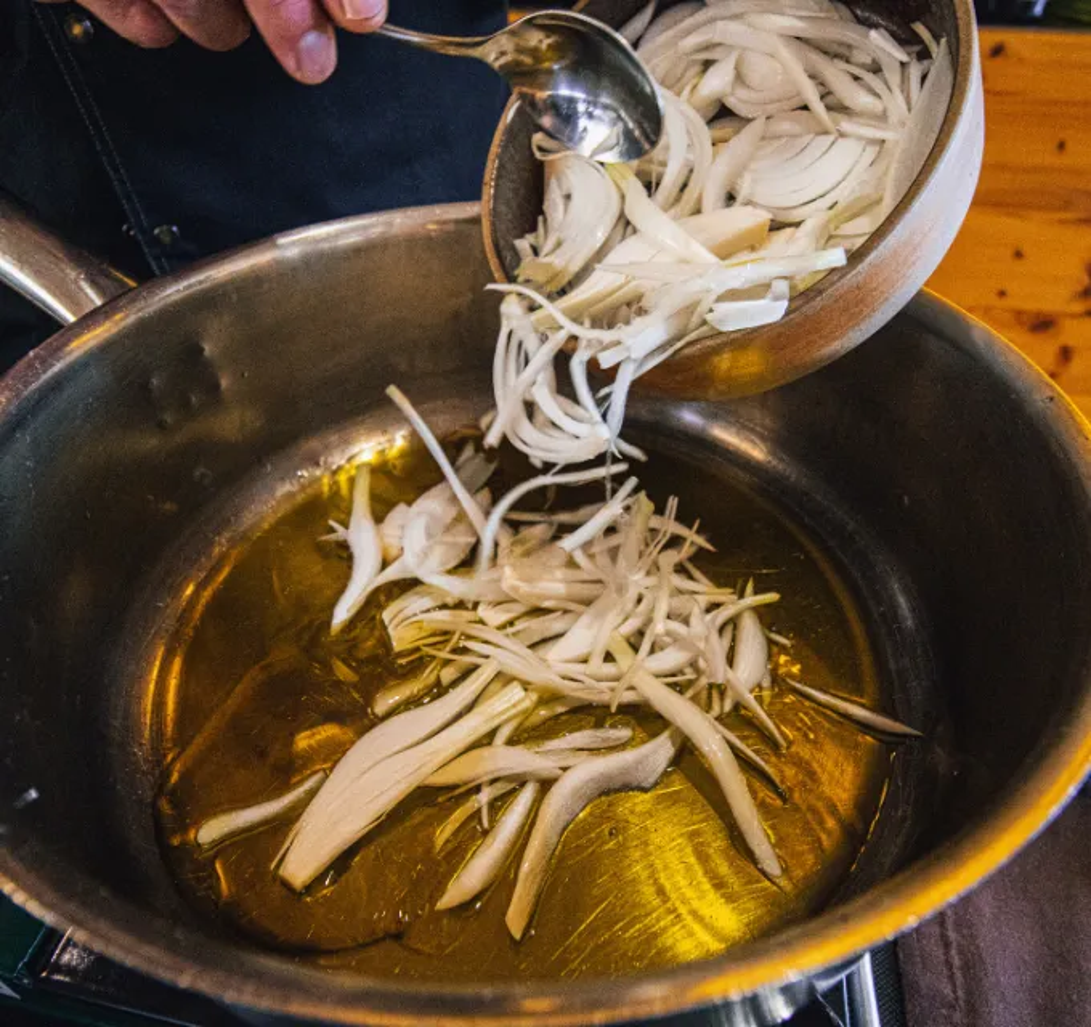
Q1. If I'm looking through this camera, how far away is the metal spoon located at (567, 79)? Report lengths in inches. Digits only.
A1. 16.8

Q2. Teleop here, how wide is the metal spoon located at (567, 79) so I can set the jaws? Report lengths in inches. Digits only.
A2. 1.5

